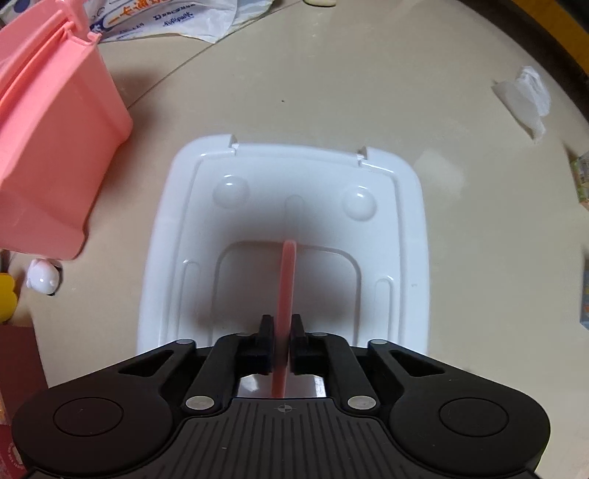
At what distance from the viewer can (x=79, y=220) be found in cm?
17.4

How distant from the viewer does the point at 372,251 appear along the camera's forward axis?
0.170 meters

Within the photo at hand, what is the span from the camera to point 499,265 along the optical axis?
0.614 ft

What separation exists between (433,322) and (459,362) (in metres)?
0.044

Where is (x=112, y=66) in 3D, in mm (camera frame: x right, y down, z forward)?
(-214, -243, 236)

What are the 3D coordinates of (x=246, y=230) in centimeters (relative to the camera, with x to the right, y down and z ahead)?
(-2.2, -1.7, 17.4)

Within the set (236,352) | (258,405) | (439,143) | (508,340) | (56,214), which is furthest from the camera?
(439,143)

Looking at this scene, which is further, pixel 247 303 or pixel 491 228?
pixel 491 228

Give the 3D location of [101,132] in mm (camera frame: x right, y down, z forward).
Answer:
(-142, -98, 167)

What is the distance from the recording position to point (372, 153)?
184 millimetres

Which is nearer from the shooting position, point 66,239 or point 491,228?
point 66,239

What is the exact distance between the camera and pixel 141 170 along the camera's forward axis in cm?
20.2

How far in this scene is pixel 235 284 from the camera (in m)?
0.168

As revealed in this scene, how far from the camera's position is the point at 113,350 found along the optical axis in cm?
17.2

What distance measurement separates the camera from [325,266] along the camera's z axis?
0.561ft

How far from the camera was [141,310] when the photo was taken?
0.539 ft

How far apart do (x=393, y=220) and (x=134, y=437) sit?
18.1 centimetres

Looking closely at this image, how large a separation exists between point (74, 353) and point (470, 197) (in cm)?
36.7

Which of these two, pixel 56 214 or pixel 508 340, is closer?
pixel 56 214

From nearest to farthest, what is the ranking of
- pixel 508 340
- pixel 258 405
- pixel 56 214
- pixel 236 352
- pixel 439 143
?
pixel 258 405 → pixel 236 352 → pixel 56 214 → pixel 508 340 → pixel 439 143

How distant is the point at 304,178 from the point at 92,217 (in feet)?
0.583

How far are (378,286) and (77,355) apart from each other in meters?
0.237

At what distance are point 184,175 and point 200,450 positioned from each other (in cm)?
17.6
